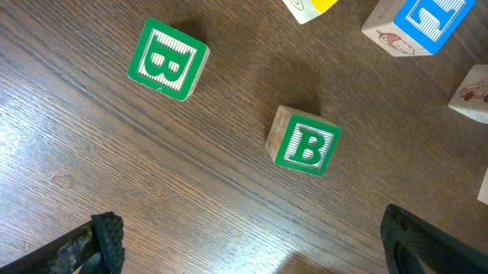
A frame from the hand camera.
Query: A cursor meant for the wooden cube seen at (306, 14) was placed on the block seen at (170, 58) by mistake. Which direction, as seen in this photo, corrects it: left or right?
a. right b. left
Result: a
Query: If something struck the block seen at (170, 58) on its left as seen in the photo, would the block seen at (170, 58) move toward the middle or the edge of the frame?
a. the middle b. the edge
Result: a
